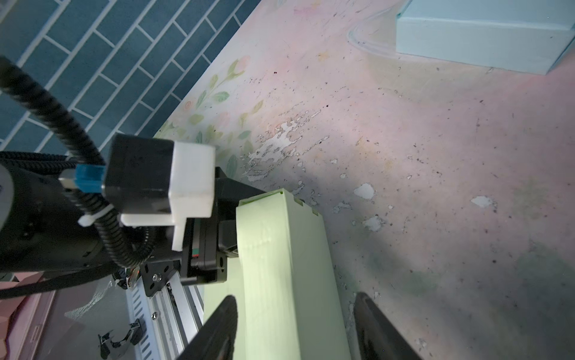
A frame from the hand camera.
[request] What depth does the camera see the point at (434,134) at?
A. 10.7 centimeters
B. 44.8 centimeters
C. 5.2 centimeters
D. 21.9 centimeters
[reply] D.
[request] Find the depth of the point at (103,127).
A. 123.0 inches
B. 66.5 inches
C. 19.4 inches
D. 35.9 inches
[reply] C.
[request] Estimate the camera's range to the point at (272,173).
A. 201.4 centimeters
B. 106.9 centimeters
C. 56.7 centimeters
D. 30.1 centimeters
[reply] D.
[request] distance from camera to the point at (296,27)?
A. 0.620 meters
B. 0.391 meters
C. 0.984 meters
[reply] B.
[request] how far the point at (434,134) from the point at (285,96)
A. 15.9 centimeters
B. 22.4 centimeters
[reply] B.
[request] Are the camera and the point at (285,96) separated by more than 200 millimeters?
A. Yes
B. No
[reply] A.
